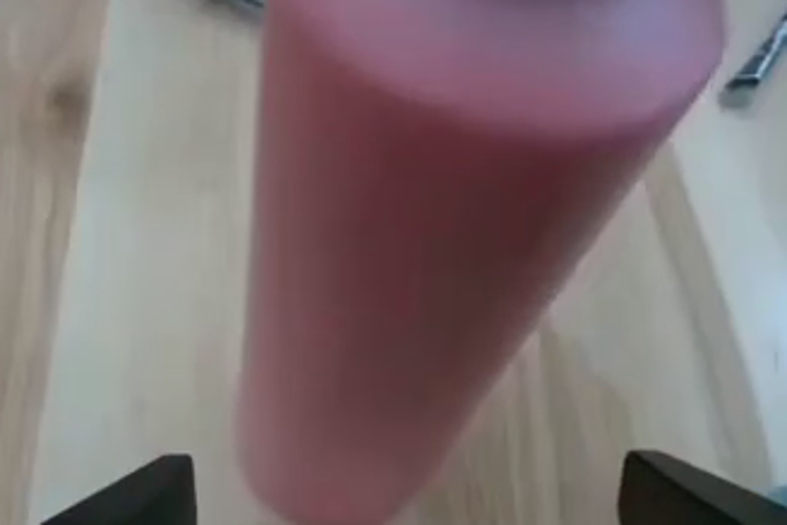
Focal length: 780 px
What distance lies between the pink paint bottle and the tips of the gripper?
1. 61mm 2. 112mm
1. 61mm
